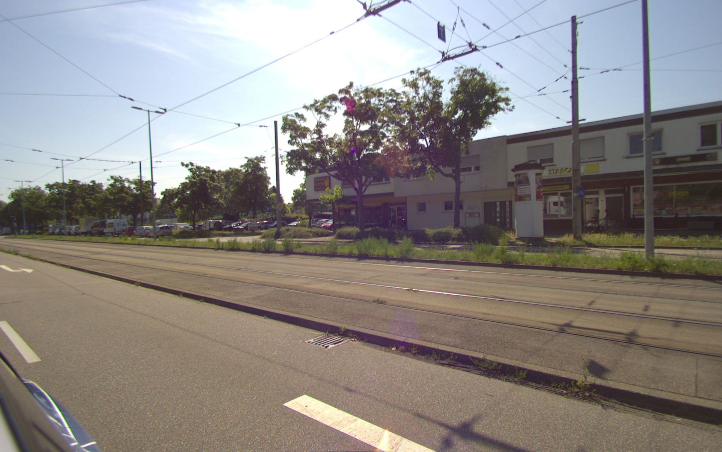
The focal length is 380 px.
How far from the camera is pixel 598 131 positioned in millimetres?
23589

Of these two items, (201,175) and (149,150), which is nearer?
(149,150)

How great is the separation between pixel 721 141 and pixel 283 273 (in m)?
24.2

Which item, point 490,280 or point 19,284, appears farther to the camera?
point 19,284

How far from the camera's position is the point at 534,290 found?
7224 mm

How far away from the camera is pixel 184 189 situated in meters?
47.4

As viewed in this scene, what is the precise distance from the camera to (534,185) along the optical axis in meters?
19.8

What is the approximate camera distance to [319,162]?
2777cm

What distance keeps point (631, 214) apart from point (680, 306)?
74.0ft

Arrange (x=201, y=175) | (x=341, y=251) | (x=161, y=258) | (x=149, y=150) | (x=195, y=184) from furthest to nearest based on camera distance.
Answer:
(x=201, y=175) > (x=195, y=184) > (x=149, y=150) > (x=161, y=258) > (x=341, y=251)

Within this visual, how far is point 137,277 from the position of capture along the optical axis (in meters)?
11.4

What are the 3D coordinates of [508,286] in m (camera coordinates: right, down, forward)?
(3.16, 1.23, 7.76)

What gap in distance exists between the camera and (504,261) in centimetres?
1062

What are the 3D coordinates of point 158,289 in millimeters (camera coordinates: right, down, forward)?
(-4921, 1577, 9381)

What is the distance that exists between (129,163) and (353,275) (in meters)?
21.4

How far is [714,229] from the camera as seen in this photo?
2130 centimetres

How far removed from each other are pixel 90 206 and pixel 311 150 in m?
57.9

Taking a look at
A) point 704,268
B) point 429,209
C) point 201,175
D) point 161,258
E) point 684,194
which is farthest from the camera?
point 201,175

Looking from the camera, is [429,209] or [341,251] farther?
[429,209]

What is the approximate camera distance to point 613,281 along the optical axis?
792 centimetres

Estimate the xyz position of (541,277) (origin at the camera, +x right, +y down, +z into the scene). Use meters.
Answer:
(4.39, 1.20, 8.84)

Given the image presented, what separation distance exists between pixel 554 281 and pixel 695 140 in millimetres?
19851

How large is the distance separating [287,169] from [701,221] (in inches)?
1024
